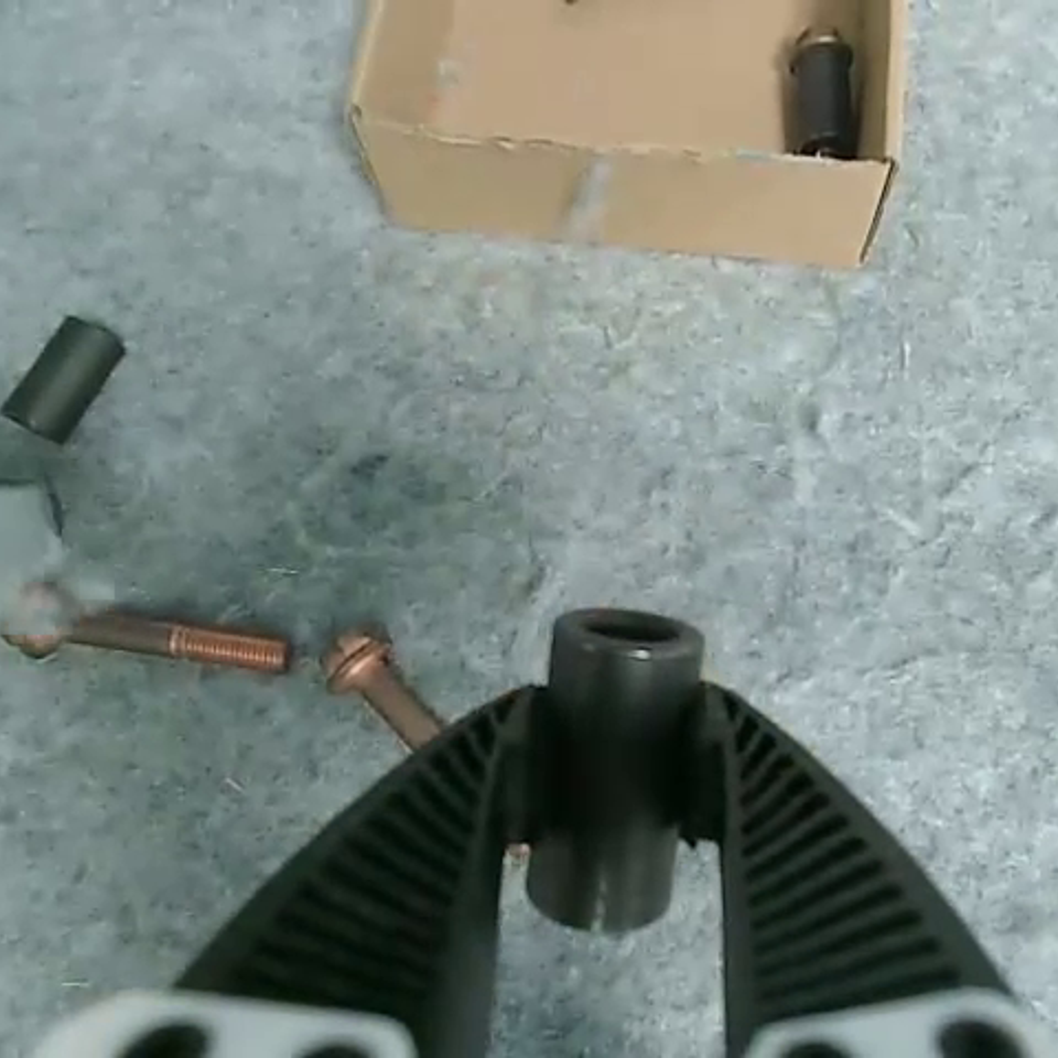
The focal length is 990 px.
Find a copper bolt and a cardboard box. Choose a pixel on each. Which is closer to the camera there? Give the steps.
Copper bolt: pixel (106, 629), depth: about 27.0 cm
Cardboard box: pixel (616, 122), depth: about 32.7 cm
Compare the depths: 27.0 < 32.7
Closer: copper bolt
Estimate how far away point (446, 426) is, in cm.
29.4
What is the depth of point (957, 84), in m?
0.33
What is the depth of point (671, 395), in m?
0.30
